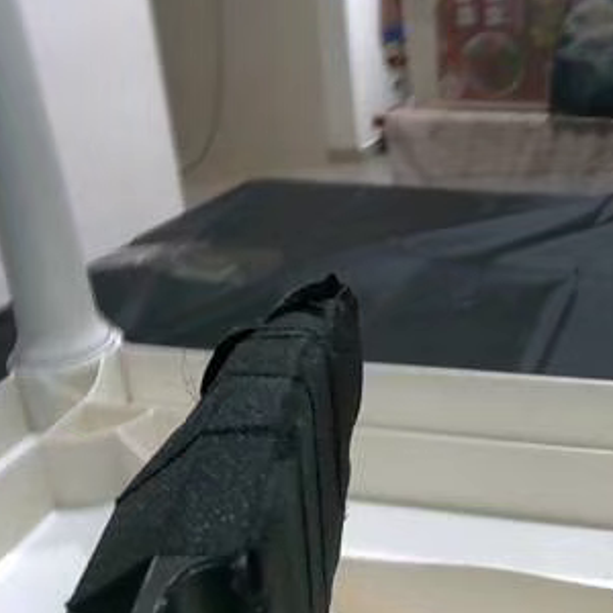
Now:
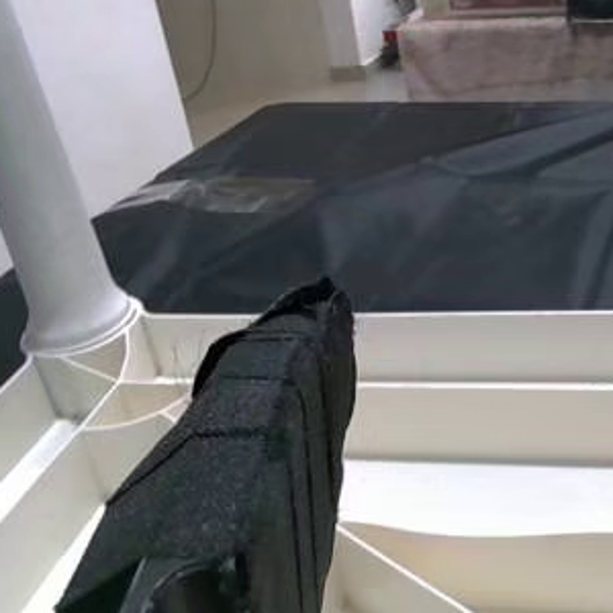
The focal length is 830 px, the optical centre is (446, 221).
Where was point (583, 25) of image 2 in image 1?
[564, 122]
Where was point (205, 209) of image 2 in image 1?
[172, 275]
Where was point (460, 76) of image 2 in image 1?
[444, 164]
